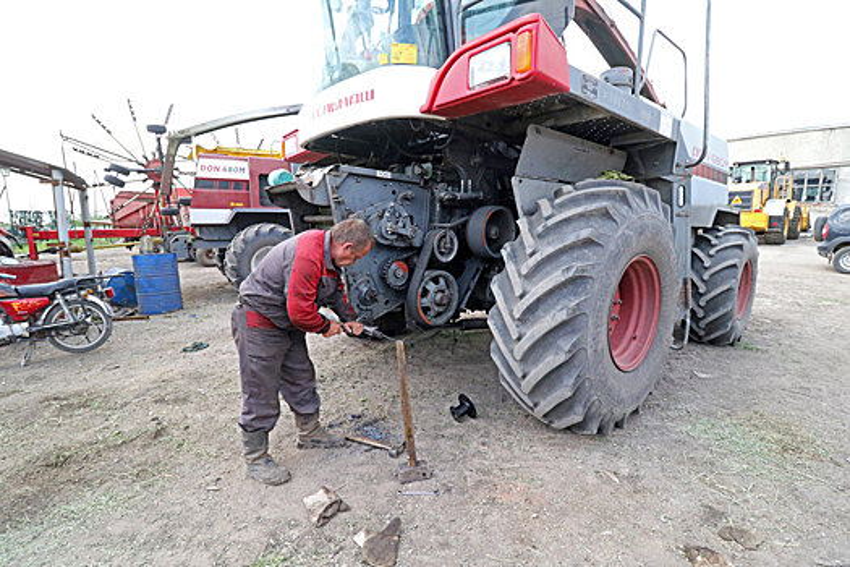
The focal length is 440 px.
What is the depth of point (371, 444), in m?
2.387
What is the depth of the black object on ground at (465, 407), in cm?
269.1
